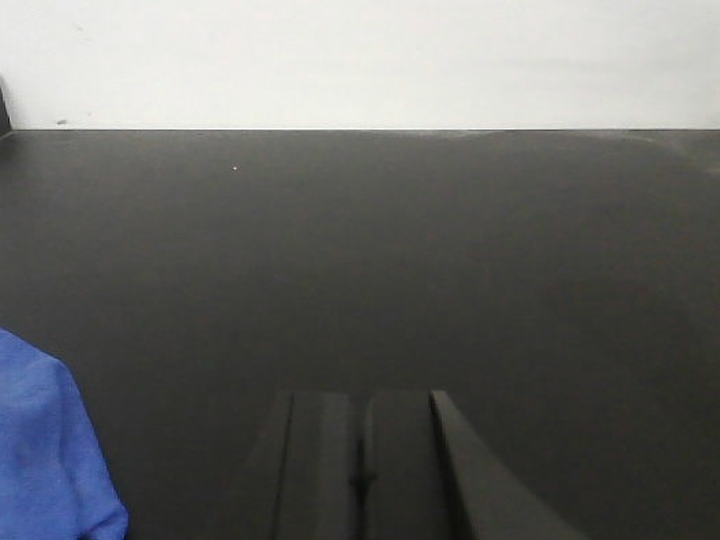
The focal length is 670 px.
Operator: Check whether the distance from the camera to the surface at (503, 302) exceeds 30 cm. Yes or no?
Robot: Yes
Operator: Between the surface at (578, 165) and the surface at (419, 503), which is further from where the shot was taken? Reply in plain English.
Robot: The surface at (578, 165) lies farther out.
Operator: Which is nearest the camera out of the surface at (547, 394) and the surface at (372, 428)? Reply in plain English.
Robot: Going with the surface at (372, 428).
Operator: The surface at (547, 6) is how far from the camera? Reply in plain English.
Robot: Its depth is about 74.0 cm.
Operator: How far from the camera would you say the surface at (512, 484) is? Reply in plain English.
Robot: 8.7 cm.
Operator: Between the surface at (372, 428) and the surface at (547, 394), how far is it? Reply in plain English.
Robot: They're about 30.1 cm apart.
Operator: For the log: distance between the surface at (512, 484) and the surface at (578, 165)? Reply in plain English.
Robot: Around 65.8 cm, point to point.
